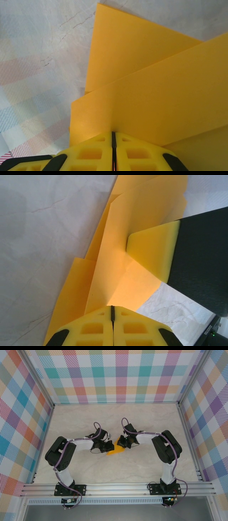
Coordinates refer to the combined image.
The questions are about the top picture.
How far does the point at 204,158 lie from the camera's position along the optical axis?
0.06 meters

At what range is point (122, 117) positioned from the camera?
0.08 m

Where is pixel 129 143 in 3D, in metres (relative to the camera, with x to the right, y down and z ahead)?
(0.009, 0.030, 0.072)

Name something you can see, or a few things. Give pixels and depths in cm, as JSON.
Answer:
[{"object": "paper", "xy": [149, 96], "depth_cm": 6.3}]

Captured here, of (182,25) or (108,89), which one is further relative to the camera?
(108,89)

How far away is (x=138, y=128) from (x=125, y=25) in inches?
2.00

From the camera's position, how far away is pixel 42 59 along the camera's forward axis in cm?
11.6

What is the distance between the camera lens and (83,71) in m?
0.09

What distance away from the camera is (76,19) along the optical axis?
76mm

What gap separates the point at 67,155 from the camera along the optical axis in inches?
2.44

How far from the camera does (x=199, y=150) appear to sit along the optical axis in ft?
0.20

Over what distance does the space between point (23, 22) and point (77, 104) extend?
0.08 metres

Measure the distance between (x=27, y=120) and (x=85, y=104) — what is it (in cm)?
17.3

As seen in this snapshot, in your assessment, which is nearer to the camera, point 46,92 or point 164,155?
point 164,155

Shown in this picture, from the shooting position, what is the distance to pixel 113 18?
0.202 ft

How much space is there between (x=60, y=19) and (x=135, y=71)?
5.8 cm

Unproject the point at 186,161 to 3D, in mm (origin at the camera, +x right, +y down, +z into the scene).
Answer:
(35, 36, 66)

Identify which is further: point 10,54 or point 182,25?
point 10,54
